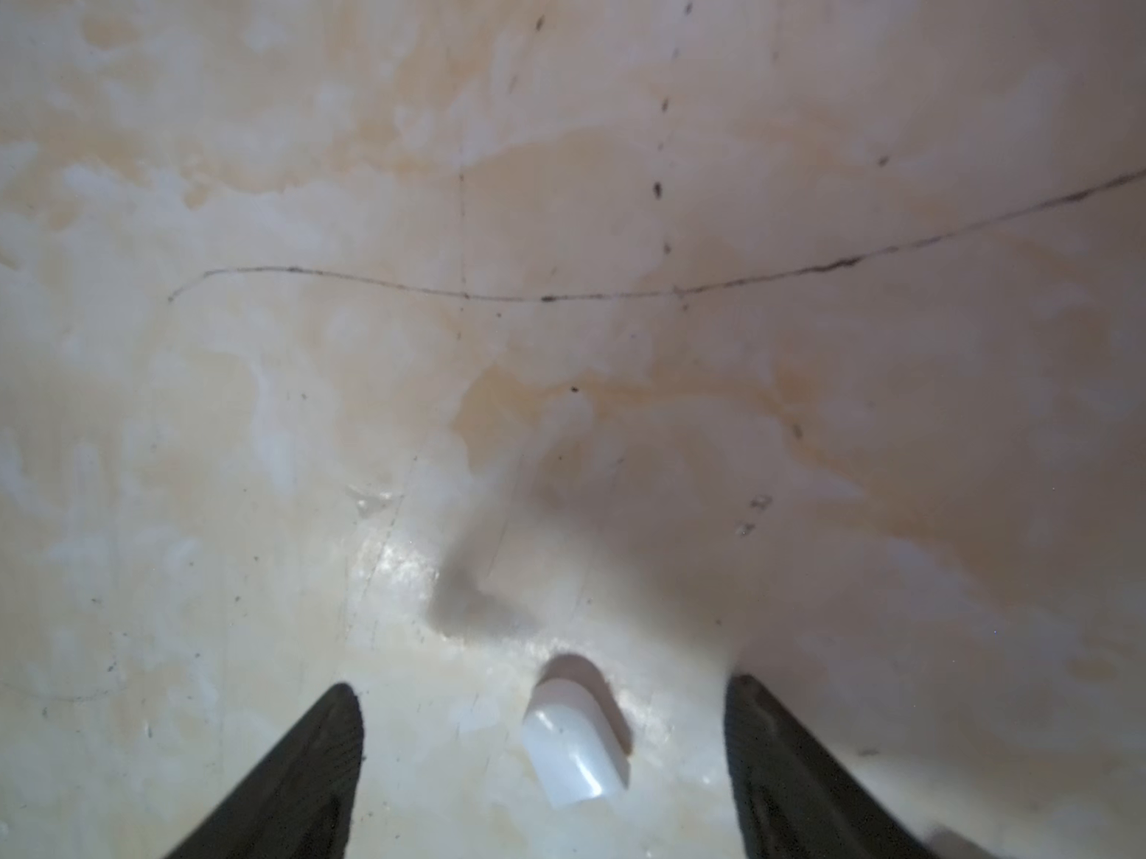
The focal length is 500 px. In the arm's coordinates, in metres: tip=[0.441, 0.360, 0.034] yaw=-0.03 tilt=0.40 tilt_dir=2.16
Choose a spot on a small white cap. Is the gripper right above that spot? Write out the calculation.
Small white cap: pixel (570, 745)
Spot straight below the gripper: (554, 673)
Gap right in the picture ~ 0.004 m
Gap up in the picture ~ -0.012 m
Picture right, in the arm's axes = (cos(yaw), sin(yaw)) = (cos(-0.03), sin(-0.03)) = (1.000, -0.030)
Picture up, in the arm's axes = (-sin(yaw), cos(yaw)) = (0.030, 1.000)
Move = gap right * picture right + gap up * picture up = 0.004 * (1.000, -0.030) + (-0.012) * (0.030, 1.000) = (0.004, -0.012) m
Goal = tip + move = (0.441, 0.360) + (0.004, -0.012) = (0.445, 0.348) m
Distance to move = sqrt(0.004**2 + (-0.012)**2) = 0.013 m
Lined up (within 0.02 m)? 0.013 < 0.02, so yes
